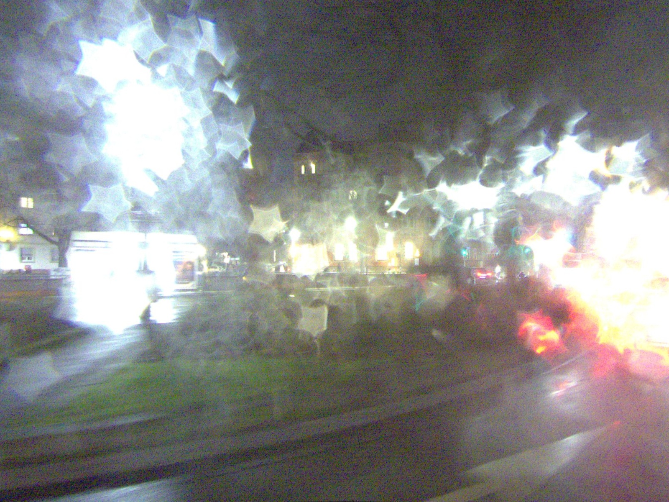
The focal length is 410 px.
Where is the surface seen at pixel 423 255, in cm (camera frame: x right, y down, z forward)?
(1207, 60, 5559)

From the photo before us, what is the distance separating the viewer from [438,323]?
24.7ft

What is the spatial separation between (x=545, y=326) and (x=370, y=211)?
47896mm

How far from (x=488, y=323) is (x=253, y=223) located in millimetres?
4398

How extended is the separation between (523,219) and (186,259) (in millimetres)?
18107

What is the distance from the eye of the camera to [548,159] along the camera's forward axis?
1164 cm

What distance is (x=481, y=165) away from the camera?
1720 centimetres

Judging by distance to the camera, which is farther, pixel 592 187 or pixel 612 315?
pixel 592 187

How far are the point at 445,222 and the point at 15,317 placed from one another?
9.07 meters

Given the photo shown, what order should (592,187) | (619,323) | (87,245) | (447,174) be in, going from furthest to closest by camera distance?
1. (592,187)
2. (87,245)
3. (447,174)
4. (619,323)

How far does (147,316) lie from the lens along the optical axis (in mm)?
9982

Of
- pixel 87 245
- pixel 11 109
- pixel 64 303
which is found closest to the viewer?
pixel 11 109

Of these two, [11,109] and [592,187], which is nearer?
[11,109]

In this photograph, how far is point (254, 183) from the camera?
670cm

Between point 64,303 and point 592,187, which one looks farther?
point 592,187

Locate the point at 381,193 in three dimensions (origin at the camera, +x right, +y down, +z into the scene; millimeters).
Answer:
(6262, -7315, 54584)

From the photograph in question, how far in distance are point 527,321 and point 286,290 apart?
19.0 ft

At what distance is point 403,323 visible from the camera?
7307 millimetres

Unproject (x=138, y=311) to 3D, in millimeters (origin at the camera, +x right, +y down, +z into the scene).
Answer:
(-5501, 1612, 11666)

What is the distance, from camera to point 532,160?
45.6 ft

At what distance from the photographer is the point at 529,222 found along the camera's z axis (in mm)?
22967

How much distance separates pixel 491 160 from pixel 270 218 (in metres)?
33.3

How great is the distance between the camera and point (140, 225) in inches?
462
